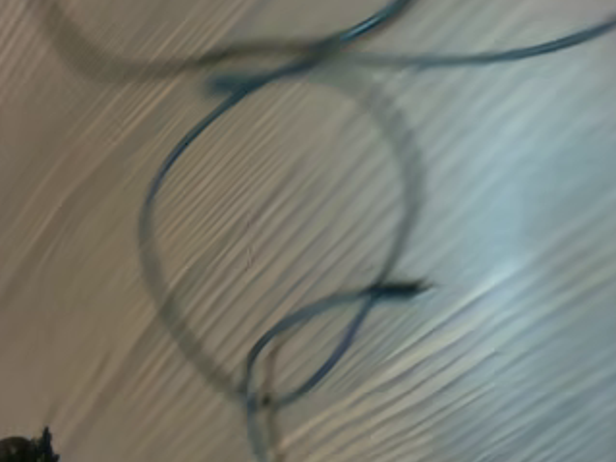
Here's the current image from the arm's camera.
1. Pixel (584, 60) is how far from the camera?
28.7 cm.
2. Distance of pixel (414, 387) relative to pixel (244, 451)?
12.4 cm.
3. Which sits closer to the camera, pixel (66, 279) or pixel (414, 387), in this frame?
Pixel (414, 387).
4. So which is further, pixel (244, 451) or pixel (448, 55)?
Pixel (244, 451).
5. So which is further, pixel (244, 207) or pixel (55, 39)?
Pixel (55, 39).
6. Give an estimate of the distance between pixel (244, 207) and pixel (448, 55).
14.8 cm.
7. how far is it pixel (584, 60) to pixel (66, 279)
36.1 cm.
